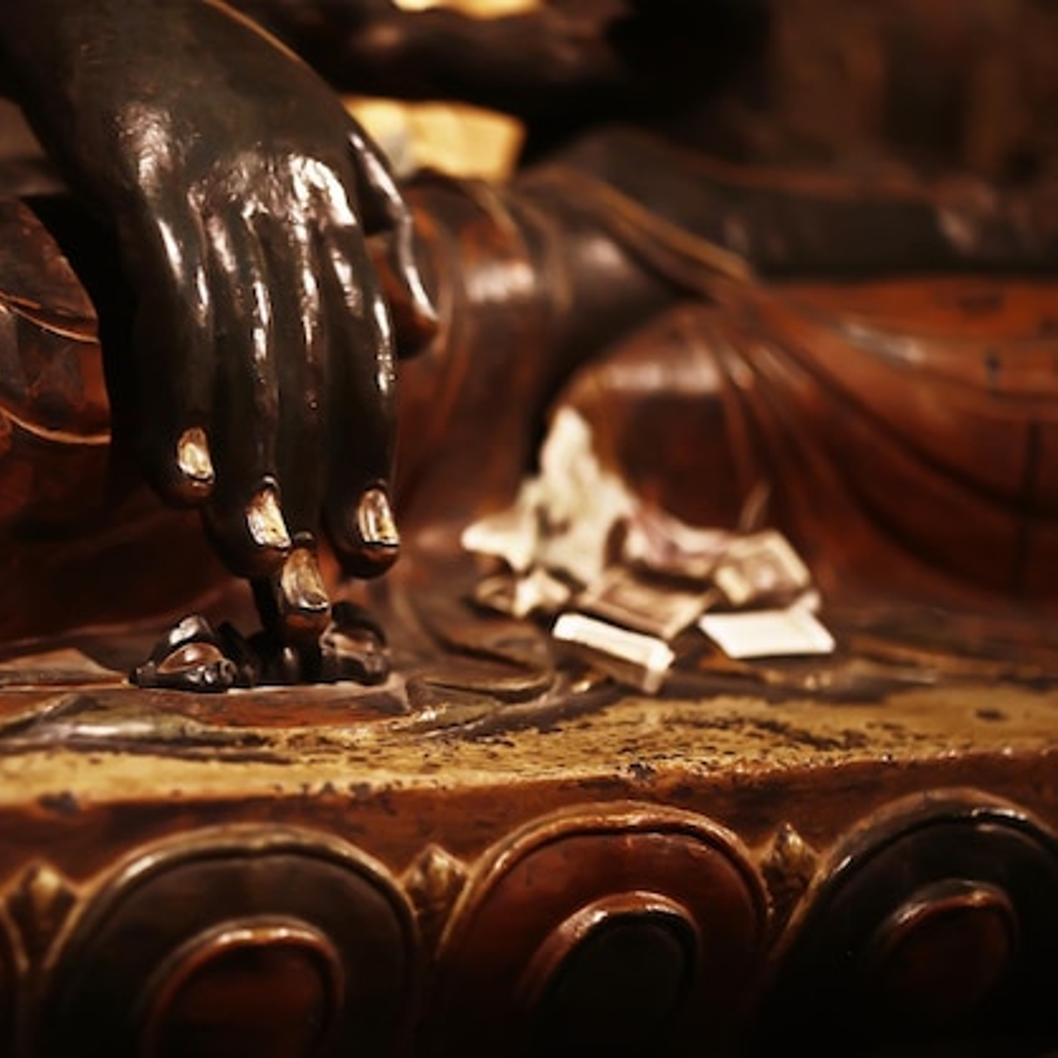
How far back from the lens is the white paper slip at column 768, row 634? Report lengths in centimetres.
Approximately 101.4 cm
